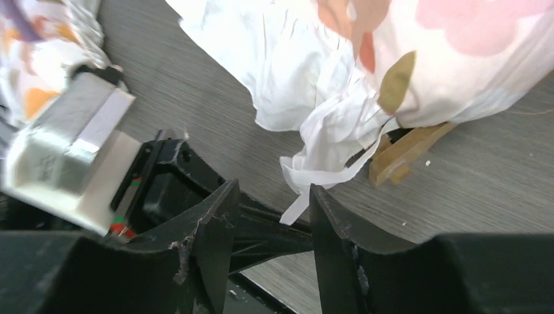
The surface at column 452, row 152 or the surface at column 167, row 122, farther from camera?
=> It would be the surface at column 167, row 122.
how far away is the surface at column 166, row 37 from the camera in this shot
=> Its depth is about 0.405m.
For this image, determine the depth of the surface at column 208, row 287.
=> I'd estimate 0.087m.
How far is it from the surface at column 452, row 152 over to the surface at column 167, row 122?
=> About 0.334m.
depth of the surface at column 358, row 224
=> The camera is 0.091m from the surface at column 358, row 224.
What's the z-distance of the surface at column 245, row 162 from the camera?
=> Close to 0.329m.
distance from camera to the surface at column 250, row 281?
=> Around 0.300m.
